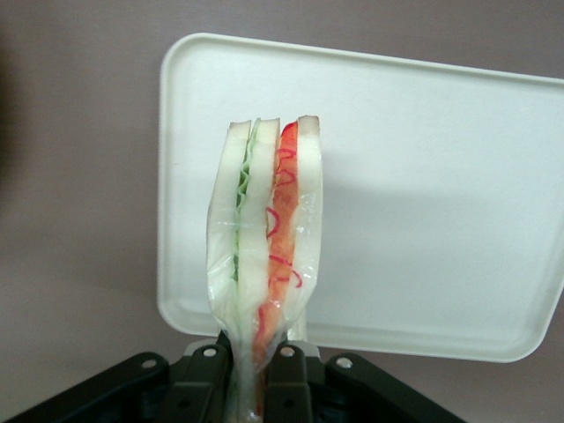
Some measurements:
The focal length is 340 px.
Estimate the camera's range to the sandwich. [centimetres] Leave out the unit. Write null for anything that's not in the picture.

12.8

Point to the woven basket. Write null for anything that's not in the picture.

null

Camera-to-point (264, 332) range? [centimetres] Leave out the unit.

12.2

